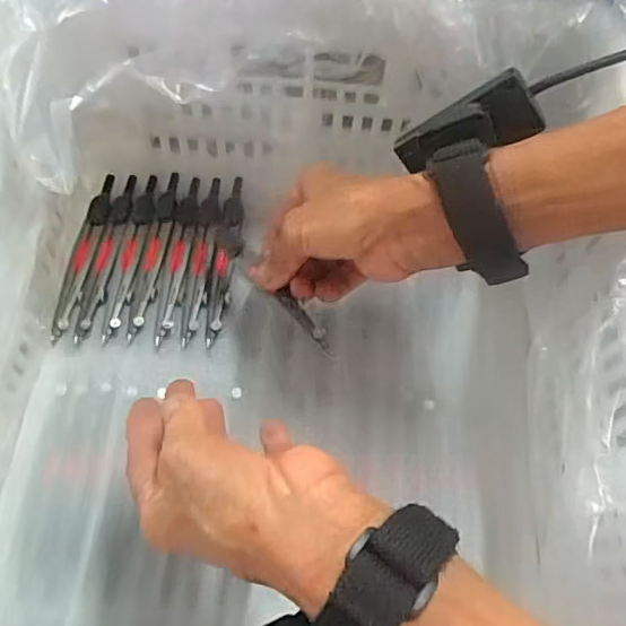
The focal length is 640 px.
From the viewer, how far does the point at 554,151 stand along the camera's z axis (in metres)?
0.269

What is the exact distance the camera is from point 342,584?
192 mm

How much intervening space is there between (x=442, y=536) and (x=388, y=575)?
0.097 feet

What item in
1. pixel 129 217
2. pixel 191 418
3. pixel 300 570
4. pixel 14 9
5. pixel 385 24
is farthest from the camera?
pixel 129 217

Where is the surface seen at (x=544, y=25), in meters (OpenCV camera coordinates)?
(0.118, -0.147, 0.325)

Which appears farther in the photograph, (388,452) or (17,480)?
(388,452)

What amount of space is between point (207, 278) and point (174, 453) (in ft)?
0.673

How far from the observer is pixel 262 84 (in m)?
0.391

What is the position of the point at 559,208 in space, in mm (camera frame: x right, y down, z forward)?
(107, -45, 275)

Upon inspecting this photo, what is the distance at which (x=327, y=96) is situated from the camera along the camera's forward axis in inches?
15.61

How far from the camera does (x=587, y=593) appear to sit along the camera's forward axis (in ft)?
1.022

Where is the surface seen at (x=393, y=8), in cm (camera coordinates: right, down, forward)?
(4.2, -15.7, 32.7)

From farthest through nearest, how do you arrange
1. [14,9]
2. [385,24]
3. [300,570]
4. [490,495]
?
[490,495], [385,24], [14,9], [300,570]

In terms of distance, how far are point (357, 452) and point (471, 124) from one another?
20.3cm

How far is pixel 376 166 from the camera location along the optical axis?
43.2cm

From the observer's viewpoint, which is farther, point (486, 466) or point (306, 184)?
point (486, 466)

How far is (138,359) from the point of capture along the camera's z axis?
40.2 cm

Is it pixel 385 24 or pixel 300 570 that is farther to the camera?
pixel 385 24

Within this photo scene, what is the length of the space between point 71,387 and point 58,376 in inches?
0.49

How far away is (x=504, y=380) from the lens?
39.6 cm

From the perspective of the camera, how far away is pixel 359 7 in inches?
12.86

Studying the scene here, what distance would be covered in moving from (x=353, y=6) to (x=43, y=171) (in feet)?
0.580

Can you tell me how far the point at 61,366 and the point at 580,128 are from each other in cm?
31.8
